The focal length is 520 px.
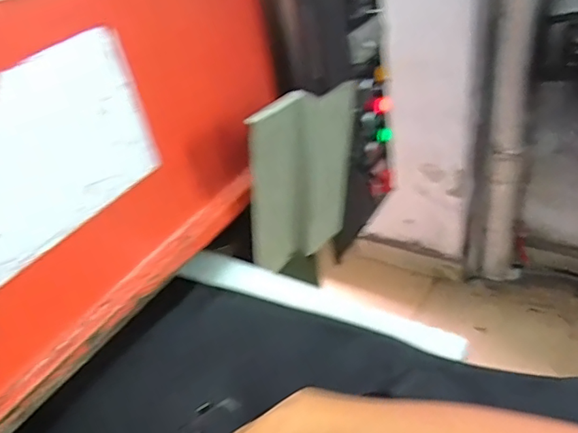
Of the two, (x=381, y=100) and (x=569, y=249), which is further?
(x=569, y=249)

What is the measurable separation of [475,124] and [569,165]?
14.58 inches

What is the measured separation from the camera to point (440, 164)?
1.676m

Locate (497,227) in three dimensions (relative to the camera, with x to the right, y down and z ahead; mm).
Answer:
(768, 40, 1921)

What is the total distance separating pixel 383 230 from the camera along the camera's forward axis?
216.6cm

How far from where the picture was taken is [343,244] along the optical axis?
1.002 metres

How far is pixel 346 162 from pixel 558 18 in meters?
0.980

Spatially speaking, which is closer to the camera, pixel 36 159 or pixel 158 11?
pixel 36 159

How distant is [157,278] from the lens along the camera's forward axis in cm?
62.0

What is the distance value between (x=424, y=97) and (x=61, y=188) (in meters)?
1.261

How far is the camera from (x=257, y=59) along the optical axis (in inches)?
28.59

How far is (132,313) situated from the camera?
59.4 centimetres

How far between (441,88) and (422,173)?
0.343 metres

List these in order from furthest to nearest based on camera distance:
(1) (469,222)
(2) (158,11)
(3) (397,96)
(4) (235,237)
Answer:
(1) (469,222), (3) (397,96), (4) (235,237), (2) (158,11)

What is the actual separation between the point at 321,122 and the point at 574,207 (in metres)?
1.460

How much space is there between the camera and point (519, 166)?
1.687m

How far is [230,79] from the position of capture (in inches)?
28.99

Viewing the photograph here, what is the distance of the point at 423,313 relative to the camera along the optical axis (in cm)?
205.5

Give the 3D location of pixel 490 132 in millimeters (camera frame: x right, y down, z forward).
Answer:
(633, -264, 1645)

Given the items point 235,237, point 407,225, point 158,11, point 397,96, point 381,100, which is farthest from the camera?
point 407,225

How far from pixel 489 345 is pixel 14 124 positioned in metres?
1.890

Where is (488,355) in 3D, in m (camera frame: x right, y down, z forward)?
(0.751, 0.524, 1.964)

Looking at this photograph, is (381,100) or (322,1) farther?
(381,100)
